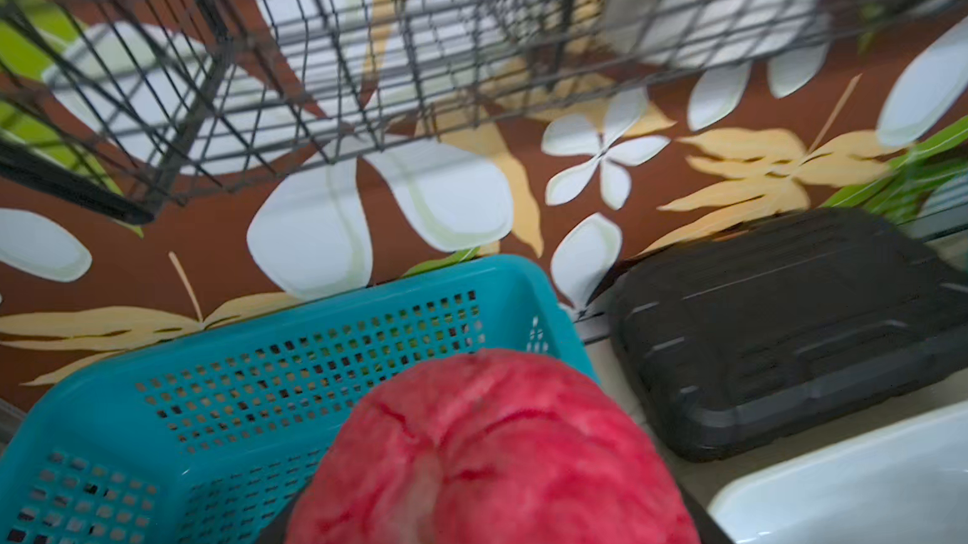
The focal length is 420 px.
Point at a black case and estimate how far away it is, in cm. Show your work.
Position in the image: (777, 327)
Edges: (768, 221), (837, 415)
Size in pixels = sqrt((837 - 768)**2 + (415 - 221)**2) = 206 px
Actual size ~ 14.9 cm
Distance from the camera = focal length * actual size / size in pixels = 420 * 14.9 / 206 = 30.4 cm
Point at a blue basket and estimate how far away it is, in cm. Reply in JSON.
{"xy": [167, 449], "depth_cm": 32.4}
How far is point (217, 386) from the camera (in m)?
0.311
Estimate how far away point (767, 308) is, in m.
0.301
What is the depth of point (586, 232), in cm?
35.2
